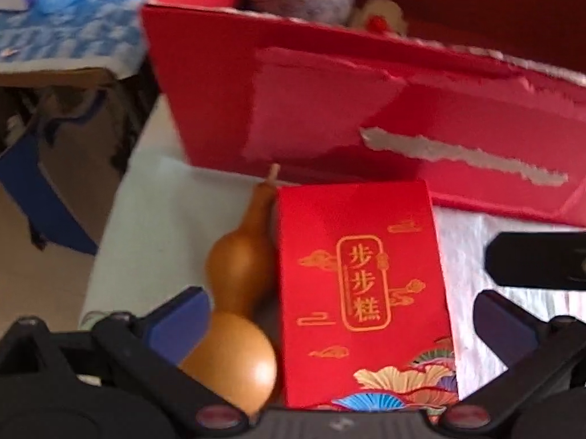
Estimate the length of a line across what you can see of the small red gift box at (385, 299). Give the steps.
True span ≈ 7.6 cm
Opposite edges: (281, 303), (445, 297)
Span in the image = √((445 - 281)² + (303 - 297)²) = 164 px
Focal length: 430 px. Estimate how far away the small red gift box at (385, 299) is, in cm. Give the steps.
Depth = focal length × true span / span in the image = 430 × 7.6 / 164 = 19.9 cm
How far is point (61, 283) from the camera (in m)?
0.900
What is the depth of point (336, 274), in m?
0.192
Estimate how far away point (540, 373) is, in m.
0.069
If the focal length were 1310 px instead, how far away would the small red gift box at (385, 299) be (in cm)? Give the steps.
Depth = focal length × true span / span in the image = 1310 × 7.6 / 164 = 60.7 cm
